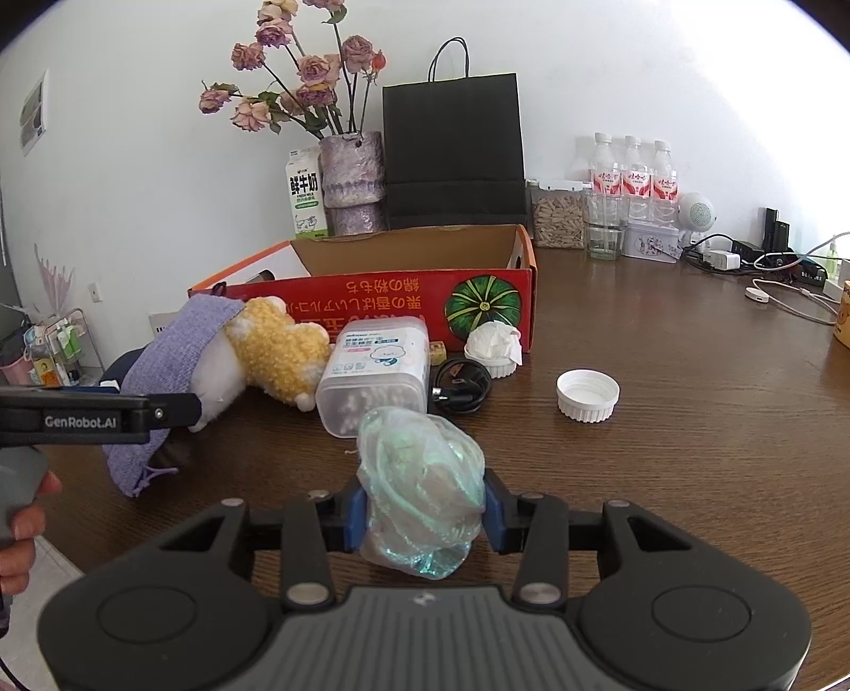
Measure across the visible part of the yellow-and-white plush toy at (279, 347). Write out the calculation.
True size ~ 5.4 cm
Opposite edges: (258, 387), (294, 320)
Apparent size = sqrt((294 - 258)**2 + (387 - 320)**2) = 76 px
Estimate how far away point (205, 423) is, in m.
0.259
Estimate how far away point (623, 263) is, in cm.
56.6
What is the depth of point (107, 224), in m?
1.004
